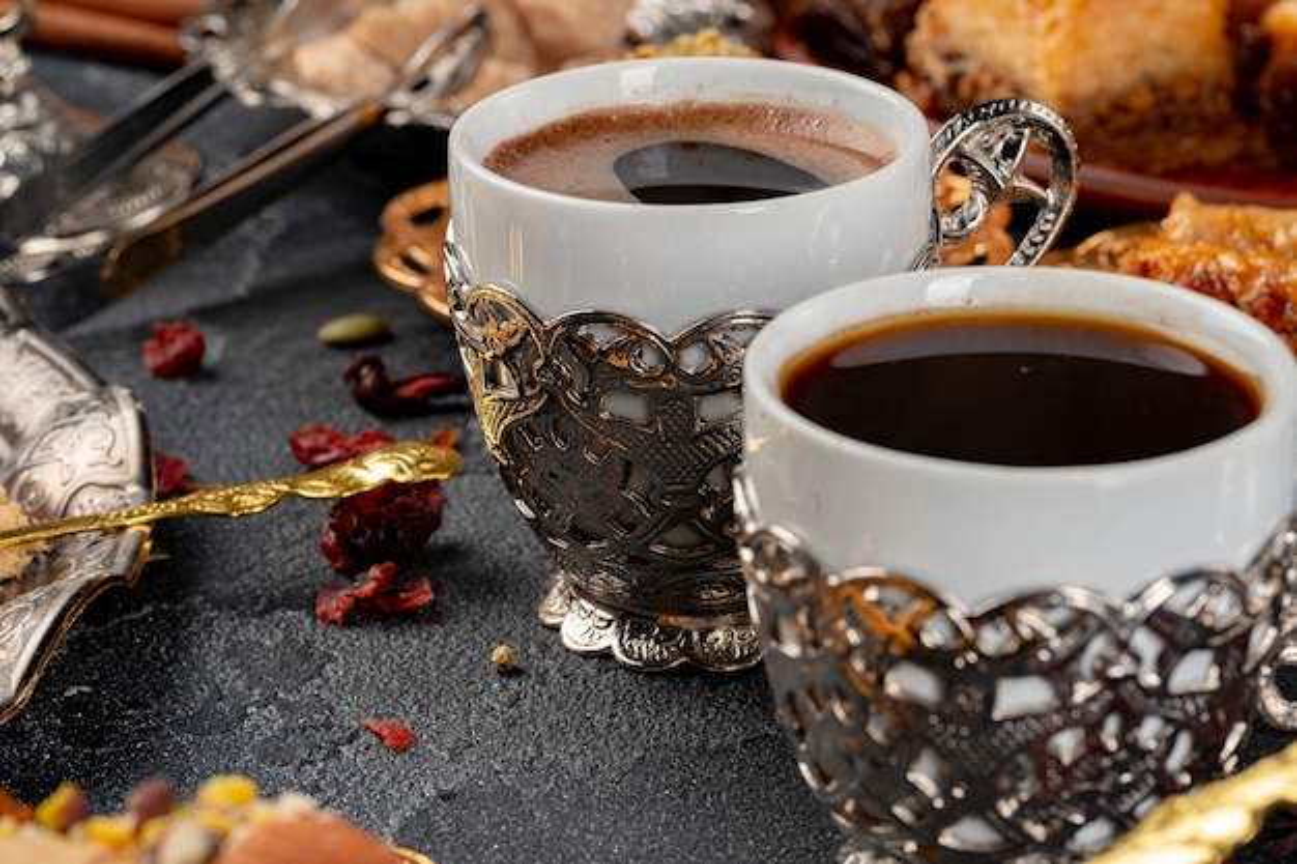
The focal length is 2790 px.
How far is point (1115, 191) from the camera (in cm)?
45.1
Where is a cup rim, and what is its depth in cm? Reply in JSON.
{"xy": [688, 65], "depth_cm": 36.6}
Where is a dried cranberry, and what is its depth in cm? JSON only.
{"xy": [382, 525], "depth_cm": 37.9}
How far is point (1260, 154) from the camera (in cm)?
50.1
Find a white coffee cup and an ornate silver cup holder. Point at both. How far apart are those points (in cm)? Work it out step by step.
White coffee cup: at (676, 326), depth ≈ 32.5 cm
Ornate silver cup holder: at (674, 423), depth ≈ 33.2 cm
Offset in the image plane ≈ 1.1 cm
Depth offset = 33.2 − 32.5 = 0.7 cm
Total distance = √(offset in the image plane² + depth offset²) = √(1.1² + 0.7²) = 1.3 cm
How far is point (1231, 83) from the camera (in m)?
0.513
